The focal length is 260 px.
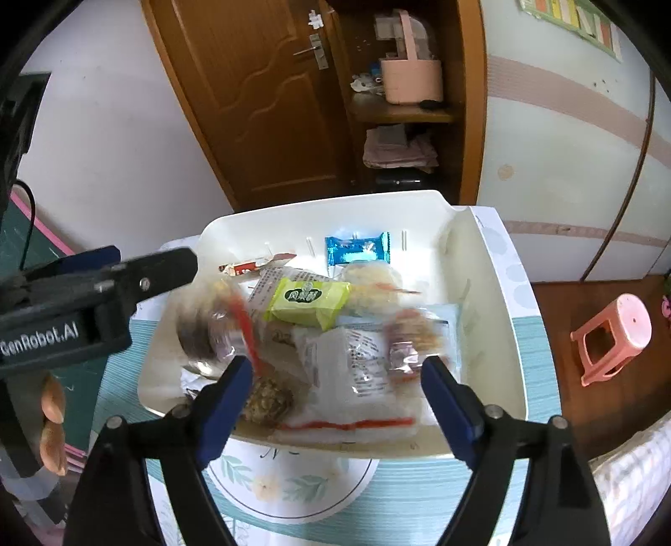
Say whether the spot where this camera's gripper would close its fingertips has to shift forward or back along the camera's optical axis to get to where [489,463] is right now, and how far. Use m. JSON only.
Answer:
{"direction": "back", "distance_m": 0.079}

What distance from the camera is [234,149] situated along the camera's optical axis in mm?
1216

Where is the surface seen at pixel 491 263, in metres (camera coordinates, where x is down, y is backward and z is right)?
(-0.021, -0.180, 0.125)

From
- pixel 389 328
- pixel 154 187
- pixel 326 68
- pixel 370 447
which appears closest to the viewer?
pixel 370 447

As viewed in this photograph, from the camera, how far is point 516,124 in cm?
43.4

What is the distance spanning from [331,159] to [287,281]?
4.004ft

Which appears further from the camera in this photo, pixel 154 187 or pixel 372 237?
pixel 154 187

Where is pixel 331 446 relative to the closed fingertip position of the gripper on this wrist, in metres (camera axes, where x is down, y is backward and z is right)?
(0.062, -0.011, -0.004)

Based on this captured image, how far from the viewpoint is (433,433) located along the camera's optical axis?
158mm

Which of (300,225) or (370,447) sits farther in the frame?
(300,225)

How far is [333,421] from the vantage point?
0.502 ft

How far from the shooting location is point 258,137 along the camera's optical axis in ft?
3.781

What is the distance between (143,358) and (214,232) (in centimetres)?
22.9

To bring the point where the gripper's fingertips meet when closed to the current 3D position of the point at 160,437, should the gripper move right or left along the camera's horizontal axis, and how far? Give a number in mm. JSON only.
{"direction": "left", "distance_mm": 58}

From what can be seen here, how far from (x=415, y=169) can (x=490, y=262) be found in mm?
833

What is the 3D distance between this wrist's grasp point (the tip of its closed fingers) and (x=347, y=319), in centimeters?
8.5

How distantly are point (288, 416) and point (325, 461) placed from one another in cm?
5.5

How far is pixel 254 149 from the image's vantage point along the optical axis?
1.218 meters

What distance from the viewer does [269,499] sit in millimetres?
176

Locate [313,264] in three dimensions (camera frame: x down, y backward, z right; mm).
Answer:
(-32, -331, -29)

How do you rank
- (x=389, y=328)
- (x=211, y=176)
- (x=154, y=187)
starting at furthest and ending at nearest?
(x=211, y=176)
(x=154, y=187)
(x=389, y=328)

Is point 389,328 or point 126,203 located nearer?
point 389,328

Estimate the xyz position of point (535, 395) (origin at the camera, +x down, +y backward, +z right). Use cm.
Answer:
(10.4, -17.9, 19.6)

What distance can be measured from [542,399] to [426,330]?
0.510ft

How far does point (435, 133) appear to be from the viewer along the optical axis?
75.4cm

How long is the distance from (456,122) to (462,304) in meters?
0.572

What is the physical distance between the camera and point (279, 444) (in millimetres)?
137
